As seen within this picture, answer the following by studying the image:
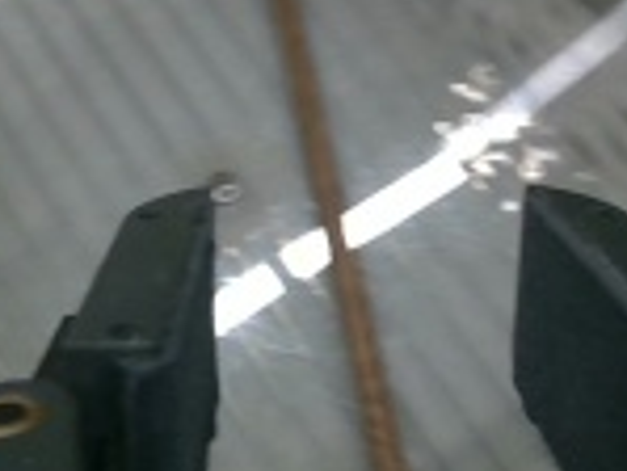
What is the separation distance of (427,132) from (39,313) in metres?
0.102

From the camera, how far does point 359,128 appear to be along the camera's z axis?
8.84 inches

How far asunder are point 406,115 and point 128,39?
0.242 ft

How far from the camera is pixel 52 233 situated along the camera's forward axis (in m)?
0.219

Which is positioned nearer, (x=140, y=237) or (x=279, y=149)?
(x=140, y=237)

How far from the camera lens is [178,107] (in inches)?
8.94

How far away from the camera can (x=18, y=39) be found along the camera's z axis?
0.233m

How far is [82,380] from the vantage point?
0.074 m

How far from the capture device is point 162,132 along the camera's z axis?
0.225m

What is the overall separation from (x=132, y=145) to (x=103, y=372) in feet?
0.517

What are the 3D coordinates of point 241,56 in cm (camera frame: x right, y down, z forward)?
(-1.8, -4.6, 23.1)

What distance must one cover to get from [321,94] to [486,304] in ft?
0.214

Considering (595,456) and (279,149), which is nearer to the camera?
(595,456)

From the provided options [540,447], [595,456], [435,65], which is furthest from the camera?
[435,65]

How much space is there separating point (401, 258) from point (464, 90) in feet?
0.151

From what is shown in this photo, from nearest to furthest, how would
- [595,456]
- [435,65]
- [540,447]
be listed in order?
[595,456] < [540,447] < [435,65]

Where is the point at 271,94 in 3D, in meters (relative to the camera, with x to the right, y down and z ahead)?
(-0.011, -0.035, 0.228)

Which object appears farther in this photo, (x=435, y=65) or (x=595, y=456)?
(x=435, y=65)

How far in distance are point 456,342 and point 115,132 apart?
0.097 metres

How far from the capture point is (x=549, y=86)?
227 mm

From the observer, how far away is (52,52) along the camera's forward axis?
0.232 m

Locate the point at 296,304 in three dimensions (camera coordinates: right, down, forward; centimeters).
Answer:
(-0.4, 1.6, 21.3)

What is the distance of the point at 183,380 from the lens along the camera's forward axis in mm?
79
